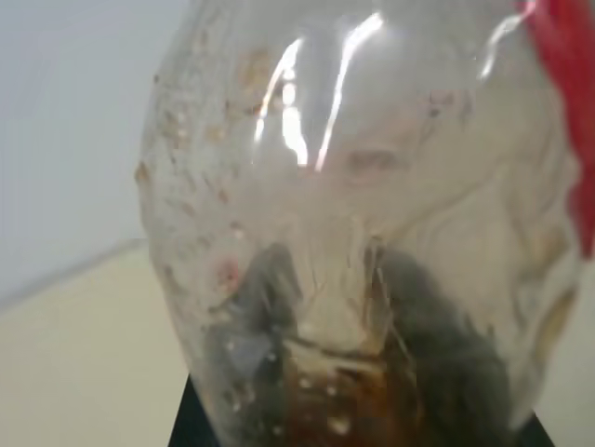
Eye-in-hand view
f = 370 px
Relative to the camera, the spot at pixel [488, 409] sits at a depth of 0.063 m.
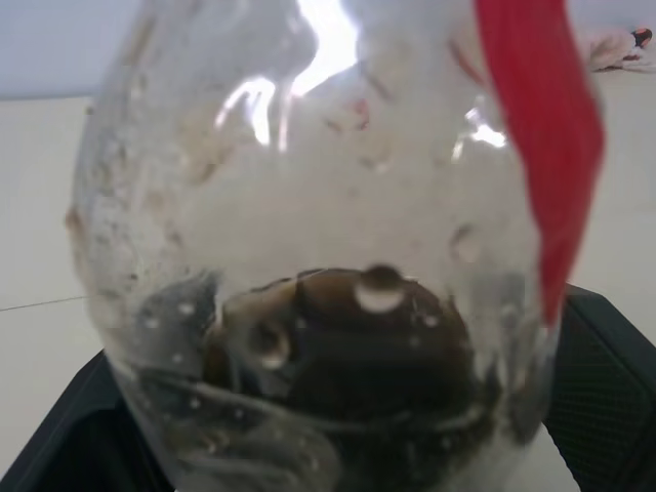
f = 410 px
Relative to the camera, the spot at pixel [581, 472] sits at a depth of 0.068 m.
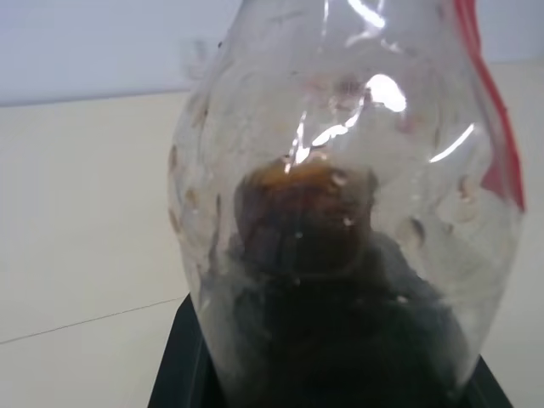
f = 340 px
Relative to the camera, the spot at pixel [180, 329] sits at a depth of 0.071 m.
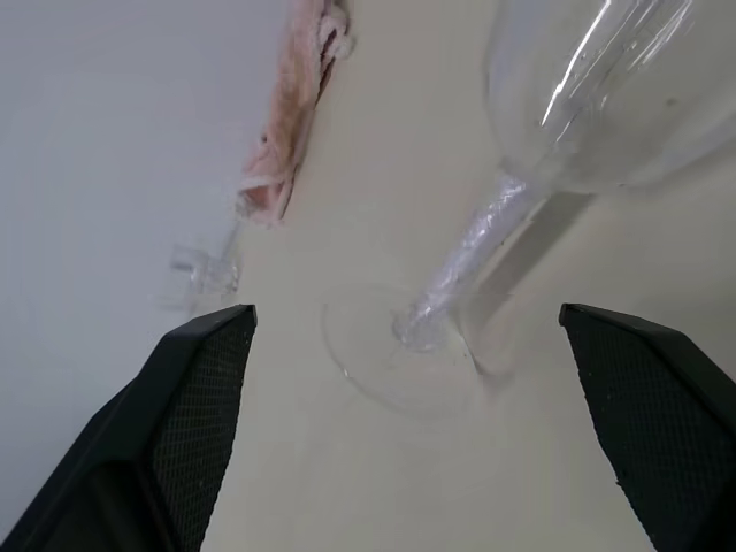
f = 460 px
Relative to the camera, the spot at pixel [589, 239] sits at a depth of 0.141 m.
